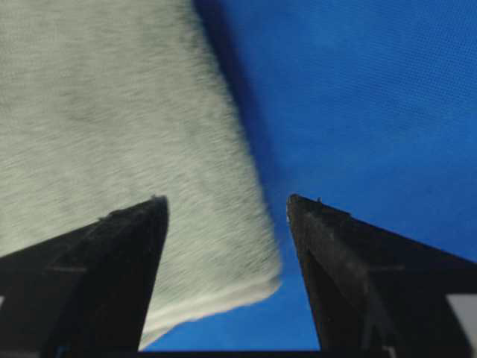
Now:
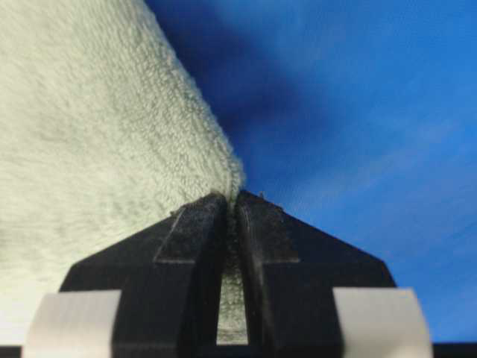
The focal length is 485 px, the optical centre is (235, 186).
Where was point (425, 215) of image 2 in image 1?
[447, 191]
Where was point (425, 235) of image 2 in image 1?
[444, 210]
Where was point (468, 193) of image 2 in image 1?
out of view
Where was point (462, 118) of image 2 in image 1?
out of view
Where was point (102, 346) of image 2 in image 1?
on the gripper
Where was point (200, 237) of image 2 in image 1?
on the gripper
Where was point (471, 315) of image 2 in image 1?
out of view
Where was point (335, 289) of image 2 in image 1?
on the gripper
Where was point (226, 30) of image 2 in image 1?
out of view
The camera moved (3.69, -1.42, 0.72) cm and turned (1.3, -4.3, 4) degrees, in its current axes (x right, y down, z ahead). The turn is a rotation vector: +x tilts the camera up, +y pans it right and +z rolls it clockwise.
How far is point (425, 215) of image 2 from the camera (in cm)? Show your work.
In image 1: (447, 191)
Lens distortion: small
With the camera's turn undone = (447, 191) rotated by (-1.3, 4.3, -4) degrees = (492, 186)
Disparity in x = 492 - 425 = 67 px
Pixels from centre = 492 - 235 = 257 px
Depth = (focal length * move right - pixels from centre * move ahead) / disparity = (485 * 3.69 - 257 * 0.72) / 67 = (1789.65 - 185.04) / 67 = 1604.61 / 67 = 23.9 cm
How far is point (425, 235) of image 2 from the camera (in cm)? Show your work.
In image 1: (444, 210)
Lens distortion: small
With the camera's turn undone = (444, 210) rotated by (-1.3, 4.3, -4) degrees = (491, 206)
Disparity in x = 491 - 425 = 66 px
Pixels from centre = 491 - 235 = 256 px
Depth = (focal length * move right - pixels from centre * move ahead) / disparity = (485 * 3.69 - 256 * 0.72) / 66 = (1789.65 - 184.32) / 66 = 1605.33 / 66 = 24.3 cm
